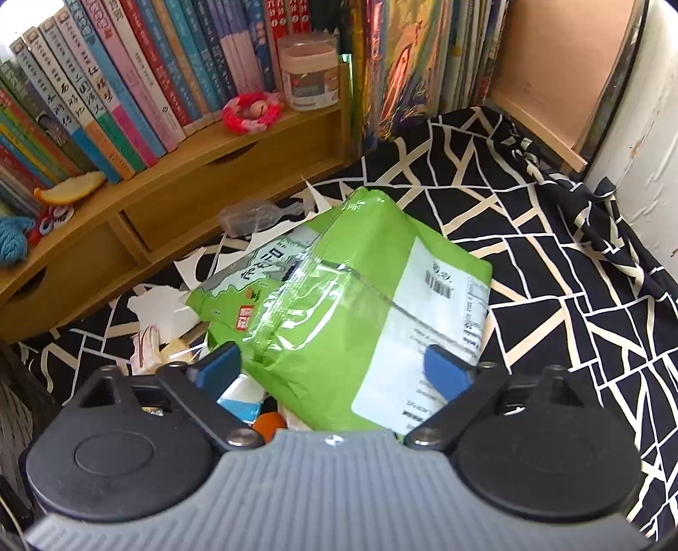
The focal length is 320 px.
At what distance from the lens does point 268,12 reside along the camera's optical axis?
0.676 feet

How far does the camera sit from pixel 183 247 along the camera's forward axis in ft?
0.895

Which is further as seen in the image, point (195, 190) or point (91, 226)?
point (195, 190)

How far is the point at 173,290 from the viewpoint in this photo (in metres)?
0.239

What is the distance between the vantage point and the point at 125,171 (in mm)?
208

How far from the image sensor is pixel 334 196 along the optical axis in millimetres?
292

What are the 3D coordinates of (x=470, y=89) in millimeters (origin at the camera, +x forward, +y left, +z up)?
(312, -163, 221)

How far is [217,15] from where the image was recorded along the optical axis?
18.5 cm

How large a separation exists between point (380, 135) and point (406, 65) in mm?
80

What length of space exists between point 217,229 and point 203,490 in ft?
0.891

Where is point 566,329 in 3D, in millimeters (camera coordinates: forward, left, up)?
(216, -198, -50)

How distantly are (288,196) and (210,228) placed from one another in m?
0.081

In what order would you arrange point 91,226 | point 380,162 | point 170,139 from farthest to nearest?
1. point 380,162
2. point 170,139
3. point 91,226

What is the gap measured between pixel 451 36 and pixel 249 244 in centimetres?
30.4

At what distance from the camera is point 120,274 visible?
0.251 meters

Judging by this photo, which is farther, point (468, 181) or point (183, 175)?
point (468, 181)

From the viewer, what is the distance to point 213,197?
0.275 m

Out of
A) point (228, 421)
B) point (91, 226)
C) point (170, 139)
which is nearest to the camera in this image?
point (228, 421)

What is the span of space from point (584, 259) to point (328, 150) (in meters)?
0.303

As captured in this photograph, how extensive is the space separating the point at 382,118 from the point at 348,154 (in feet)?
0.179

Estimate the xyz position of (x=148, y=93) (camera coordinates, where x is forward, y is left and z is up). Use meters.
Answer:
(0.187, 0.148, 0.141)

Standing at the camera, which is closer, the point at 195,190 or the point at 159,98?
the point at 159,98

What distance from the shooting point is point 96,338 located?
218 mm
